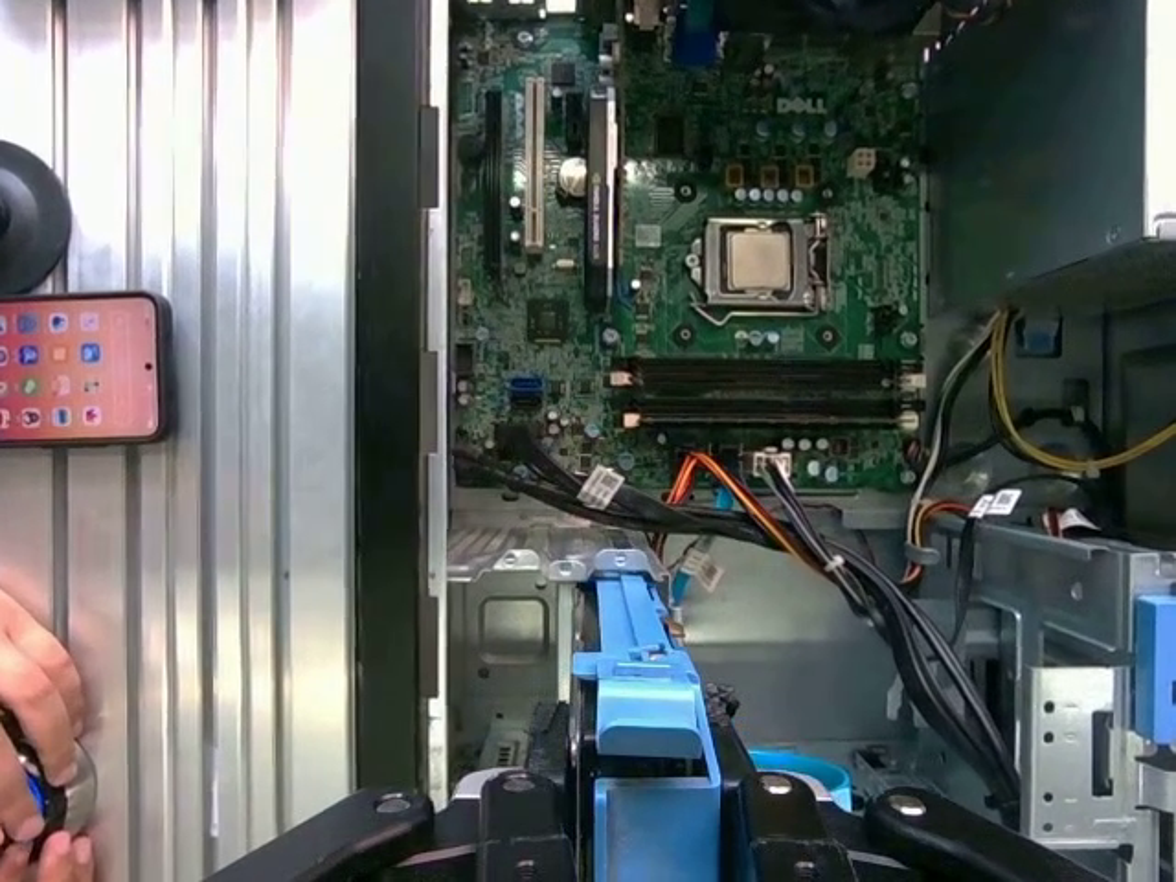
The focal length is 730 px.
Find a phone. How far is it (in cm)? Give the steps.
Location: (83, 357)
Endpoints: (85, 294), (85, 443)
Apparent span = 443 - 294 = 149 px
Real span: about 7.7 cm
Distance from the camera = focal length * real span / apparent span = 730 * 7.7 / 149 = 37.7 cm
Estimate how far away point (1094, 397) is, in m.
0.39
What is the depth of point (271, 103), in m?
0.39
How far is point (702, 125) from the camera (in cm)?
37.6
